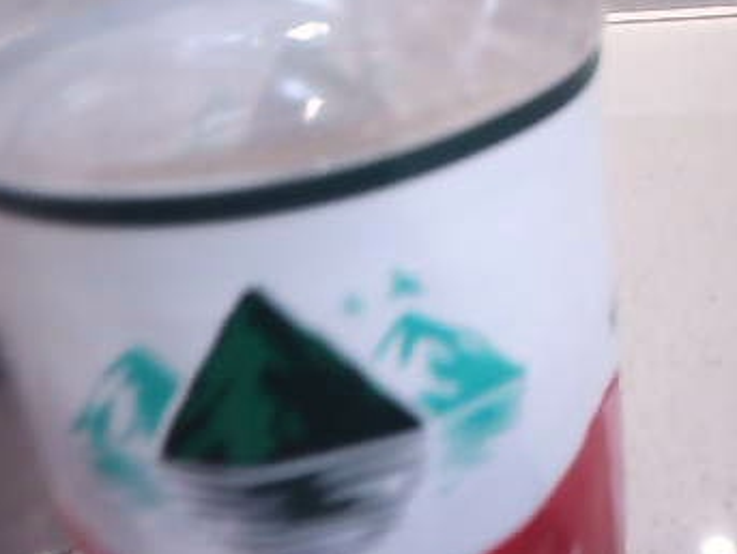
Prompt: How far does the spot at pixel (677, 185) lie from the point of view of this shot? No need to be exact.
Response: Close to 34cm.

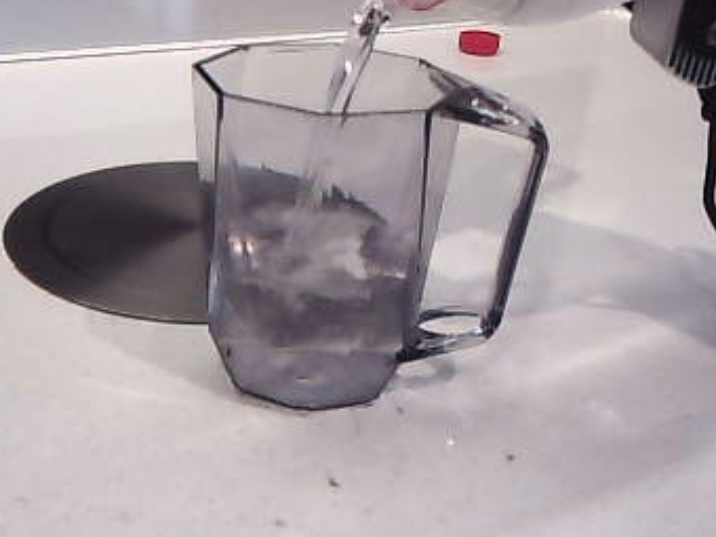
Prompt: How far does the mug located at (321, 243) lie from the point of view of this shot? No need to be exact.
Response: Close to 28cm.

